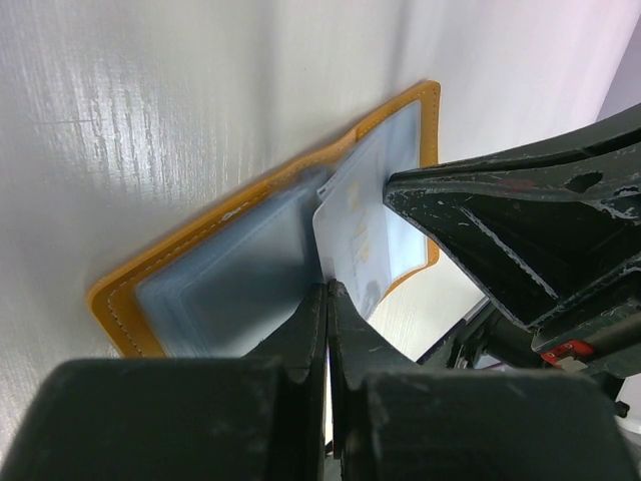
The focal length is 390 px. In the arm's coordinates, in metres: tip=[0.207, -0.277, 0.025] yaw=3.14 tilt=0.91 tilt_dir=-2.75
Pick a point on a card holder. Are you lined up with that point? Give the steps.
Card holder: at (136, 305)
Where the gripper would land if lowered vertically: (301, 277)
Error right in the picture ~ -0.062 m
Error up in the picture ~ 0.028 m, ignoring height (the point only appears below the landing spot because of the viewpoint)
Picture right, in the arm's axes = (cos(yaw), sin(yaw)) = (cos(3.14), sin(3.14)) = (-1.000, 0.002)
Picture up, in the arm's axes = (-sin(yaw), cos(yaw)) = (-0.002, -1.000)
Move = error right * picture right + error up * picture up = -0.062 * (-1.000, 0.002) + 0.028 * (-0.002, -1.000) = (0.062, -0.028) m
Target = tip + move = (0.207, -0.277) + (0.062, -0.028) = (0.269, -0.305) m
Distance to move = sqrt(0.062**2 + (-0.028)**2) = 0.068 m
Lined up (within 0.02 m)? 0.068 >= 0.02, so no
